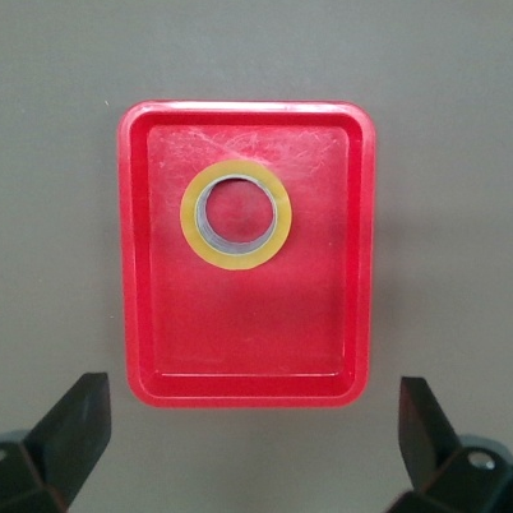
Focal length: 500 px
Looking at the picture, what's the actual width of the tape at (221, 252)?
About 11.1 cm.

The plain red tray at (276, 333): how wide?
About 26.3 cm.

